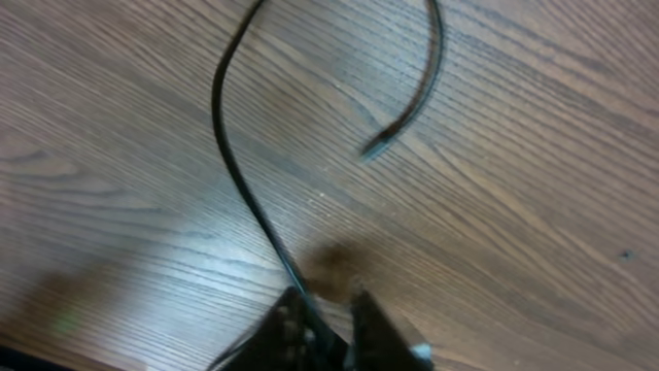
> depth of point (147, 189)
27.0 cm.
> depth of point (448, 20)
24.0 cm.
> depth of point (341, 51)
24.3 cm.
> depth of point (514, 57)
25.1 cm.
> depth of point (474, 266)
31.3 cm.
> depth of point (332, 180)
27.7 cm.
